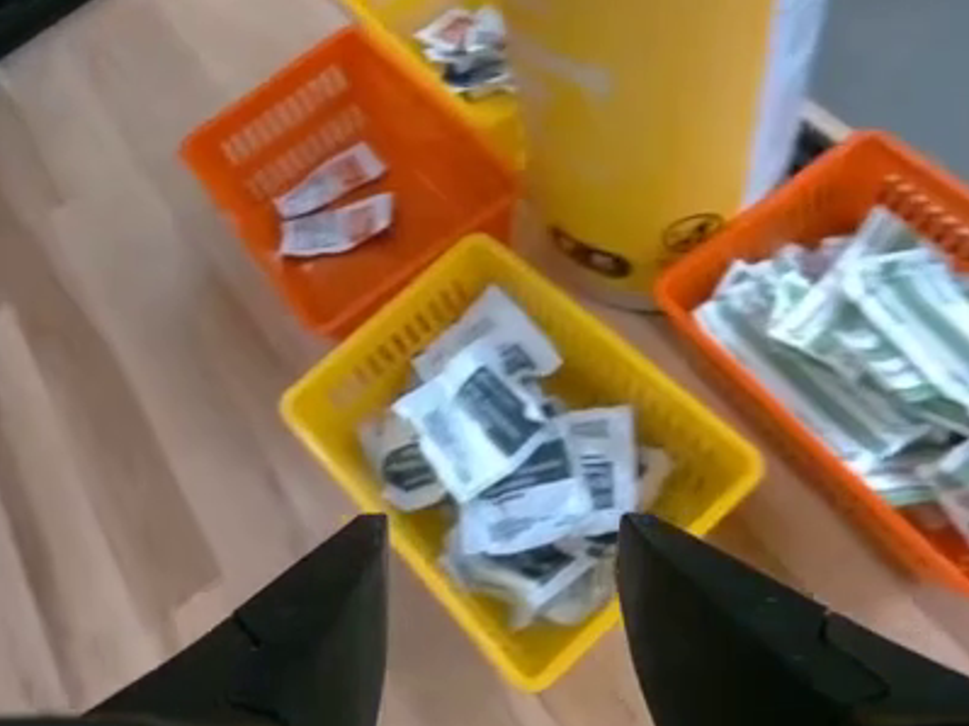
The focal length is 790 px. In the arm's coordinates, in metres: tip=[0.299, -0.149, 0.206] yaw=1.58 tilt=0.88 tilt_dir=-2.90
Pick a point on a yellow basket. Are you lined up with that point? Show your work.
Yellow basket: at (380, 326)
Going straight down, the gripper lands at: (618, 721)
Gap right in the image ≈ -0.078 m
Gap up in the image ≈ 0.149 m
Image right, in the arm's axes = (cos(yaw), sin(yaw)) = (cos(1.58), sin(1.58)) = (-0.009, 1.000)
Image up, in the arm's axes = (-sin(yaw), cos(yaw)) = (-1.000, -0.009)
Move = gap right × image right + gap up × image up = -0.078 × (-0.009, 1.000) + 0.149 × (-1.000, -0.009) = (-0.148, -0.079) m
New position = tip + move = (0.299, -0.149) + (-0.148, -0.079) = (0.151, -0.228) m
Distance to move = √((-0.148)² + (-0.079)²) = 0.168 m
Lined up (within 0.02 m)? 0.168 ≥ 0.02, so no
